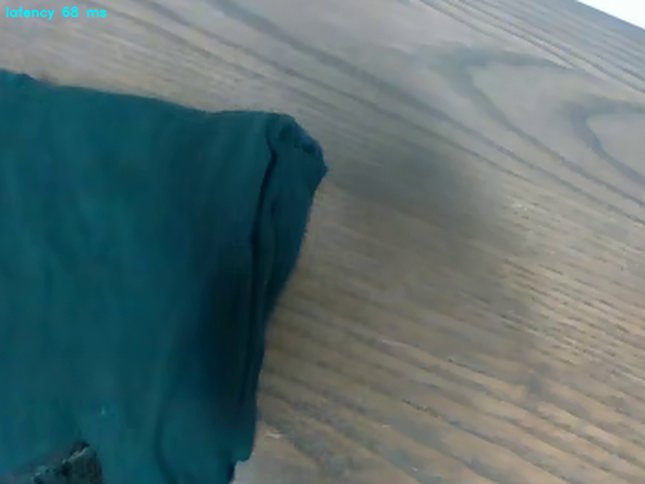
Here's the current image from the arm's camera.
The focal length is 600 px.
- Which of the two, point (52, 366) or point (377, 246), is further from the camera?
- Point (377, 246) is farther.
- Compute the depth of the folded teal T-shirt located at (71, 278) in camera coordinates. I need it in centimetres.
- I'd say 26.9 cm.
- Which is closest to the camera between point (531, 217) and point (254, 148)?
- The nearer one is point (254, 148).
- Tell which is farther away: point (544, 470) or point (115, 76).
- Farther: point (115, 76)
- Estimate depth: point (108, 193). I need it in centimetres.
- 28.5 cm or so.
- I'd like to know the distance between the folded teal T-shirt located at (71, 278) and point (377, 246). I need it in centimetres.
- It's about 14.7 cm.
